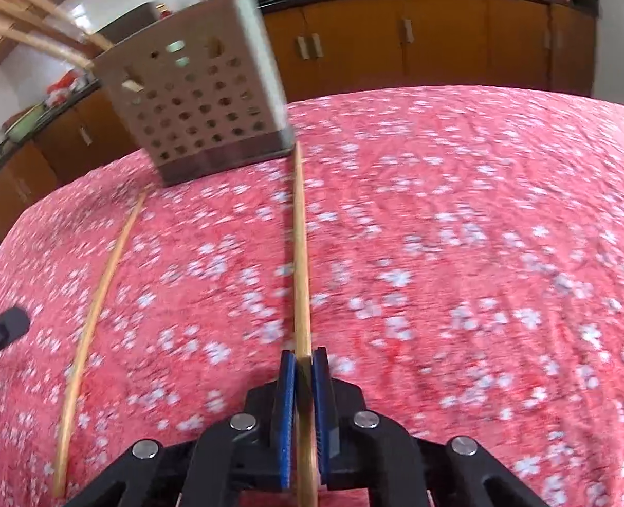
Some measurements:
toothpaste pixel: Not in this picture.
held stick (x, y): (303, 305)
